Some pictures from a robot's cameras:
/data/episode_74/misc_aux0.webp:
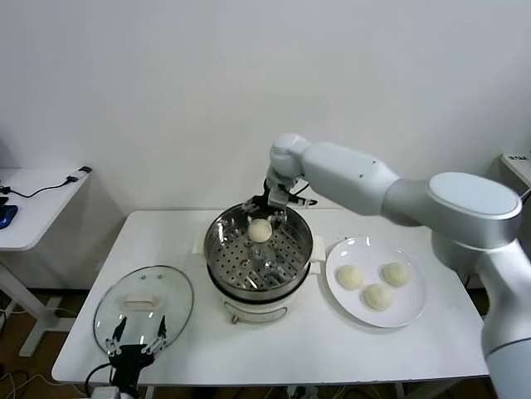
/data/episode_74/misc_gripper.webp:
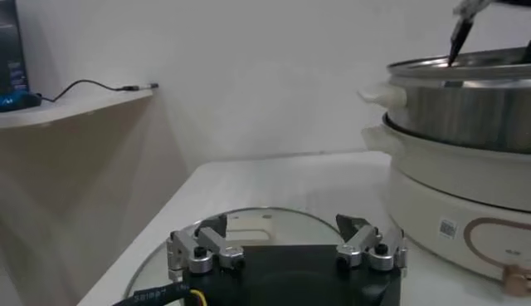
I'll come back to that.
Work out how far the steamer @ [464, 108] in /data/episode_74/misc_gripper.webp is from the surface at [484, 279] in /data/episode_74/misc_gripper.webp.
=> ~181 mm
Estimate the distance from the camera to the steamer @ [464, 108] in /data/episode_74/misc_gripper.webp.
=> ~244 mm
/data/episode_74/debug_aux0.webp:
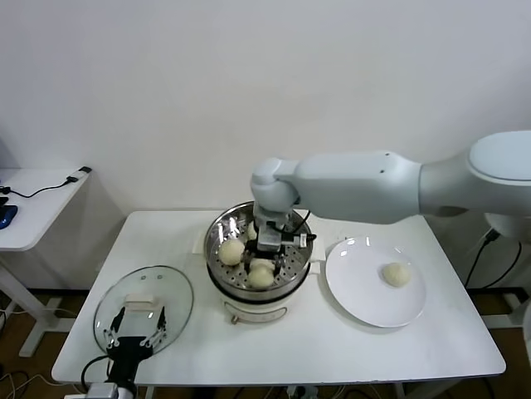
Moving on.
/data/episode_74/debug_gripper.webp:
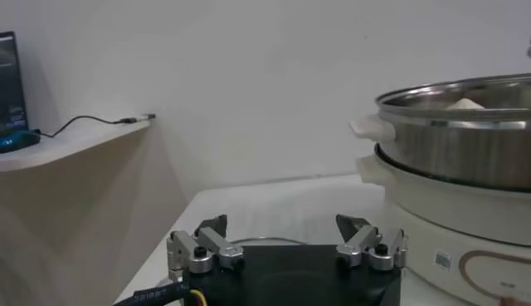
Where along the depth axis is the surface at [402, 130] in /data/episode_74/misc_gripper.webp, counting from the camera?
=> ~318 mm
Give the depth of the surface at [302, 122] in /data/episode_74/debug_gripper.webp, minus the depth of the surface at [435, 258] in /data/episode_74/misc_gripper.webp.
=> 362 mm
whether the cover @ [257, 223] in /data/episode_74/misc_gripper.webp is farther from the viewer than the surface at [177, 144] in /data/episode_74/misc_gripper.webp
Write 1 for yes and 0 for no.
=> 0
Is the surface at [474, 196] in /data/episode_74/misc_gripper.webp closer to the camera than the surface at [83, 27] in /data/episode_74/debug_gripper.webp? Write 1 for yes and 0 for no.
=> 1
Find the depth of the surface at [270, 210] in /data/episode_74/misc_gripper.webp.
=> ~458 mm
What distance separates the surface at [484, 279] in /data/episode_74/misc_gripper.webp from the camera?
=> ~280 mm
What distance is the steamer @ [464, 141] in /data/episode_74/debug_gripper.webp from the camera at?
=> ~245 mm
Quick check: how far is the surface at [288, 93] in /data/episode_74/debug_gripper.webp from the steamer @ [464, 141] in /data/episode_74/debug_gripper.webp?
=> ~455 mm
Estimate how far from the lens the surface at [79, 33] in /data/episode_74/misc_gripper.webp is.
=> ~672 mm
